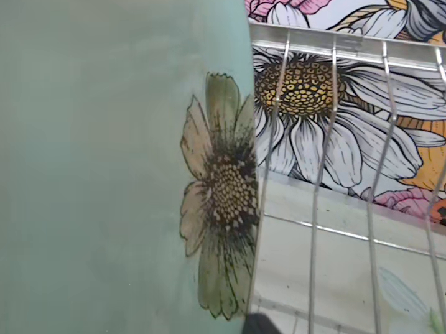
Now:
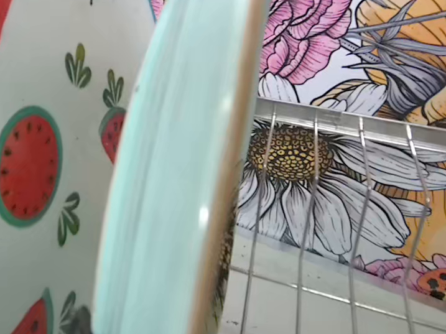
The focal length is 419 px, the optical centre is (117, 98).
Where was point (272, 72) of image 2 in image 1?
[282, 2]
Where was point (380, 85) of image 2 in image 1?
[399, 10]
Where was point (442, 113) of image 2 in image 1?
out of view
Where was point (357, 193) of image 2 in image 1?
[369, 125]
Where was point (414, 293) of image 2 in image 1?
[429, 225]
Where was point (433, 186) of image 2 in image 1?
out of view
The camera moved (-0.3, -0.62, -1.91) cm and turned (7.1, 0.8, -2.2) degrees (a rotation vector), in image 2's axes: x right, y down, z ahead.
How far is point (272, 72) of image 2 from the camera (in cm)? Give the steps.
Same point in image 1: (282, 2)
Lens distortion: small, but non-square pixels can throw off triangulation
Depth by eye ~ 50.5 cm
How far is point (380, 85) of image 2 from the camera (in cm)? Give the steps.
Same point in image 1: (399, 10)
Lens distortion: small, but non-square pixels can throw off triangulation
Depth by eye ~ 45.1 cm
